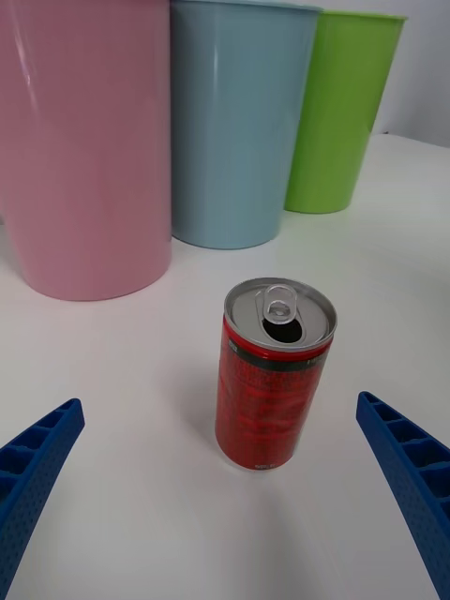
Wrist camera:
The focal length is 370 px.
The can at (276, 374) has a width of 51mm.
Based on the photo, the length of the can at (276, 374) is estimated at 110mm.
